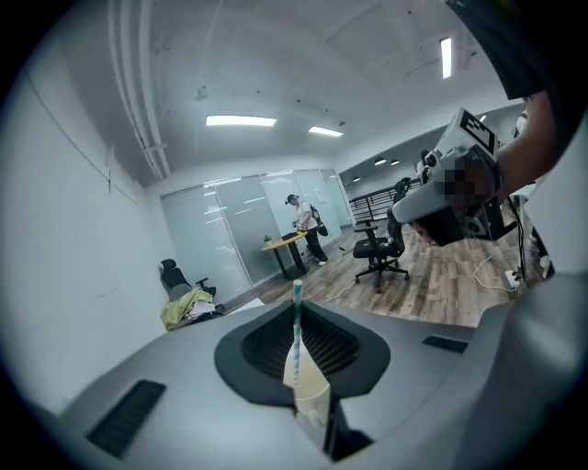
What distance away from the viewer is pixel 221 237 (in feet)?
8.136

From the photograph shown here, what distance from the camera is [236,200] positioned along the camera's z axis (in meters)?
2.707

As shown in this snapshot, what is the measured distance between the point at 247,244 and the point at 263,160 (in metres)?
2.101

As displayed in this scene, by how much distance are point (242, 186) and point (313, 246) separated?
198.6cm

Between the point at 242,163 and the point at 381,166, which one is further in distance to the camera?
the point at 381,166

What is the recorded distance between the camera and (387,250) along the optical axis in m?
1.284

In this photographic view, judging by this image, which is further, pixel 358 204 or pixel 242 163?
pixel 358 204

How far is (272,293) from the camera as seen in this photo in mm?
2179

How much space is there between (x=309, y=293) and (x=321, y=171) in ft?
12.698

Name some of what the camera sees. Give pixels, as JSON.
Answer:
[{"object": "paper cup", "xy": [311, 390]}, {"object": "striped straw", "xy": [296, 322]}]

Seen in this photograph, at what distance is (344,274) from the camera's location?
196.3 cm

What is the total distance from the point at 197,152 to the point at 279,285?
10.326 ft

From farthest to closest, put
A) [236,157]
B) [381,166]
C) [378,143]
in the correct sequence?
[381,166] > [378,143] > [236,157]

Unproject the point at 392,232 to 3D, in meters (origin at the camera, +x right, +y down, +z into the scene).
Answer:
(1.030, -0.016, 1.285)

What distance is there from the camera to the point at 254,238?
2.827 metres

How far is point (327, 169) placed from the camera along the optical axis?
4490 mm

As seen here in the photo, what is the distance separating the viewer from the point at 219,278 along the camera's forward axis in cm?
234.9

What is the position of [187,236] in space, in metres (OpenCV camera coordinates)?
(-1.918, 0.038, 2.131)
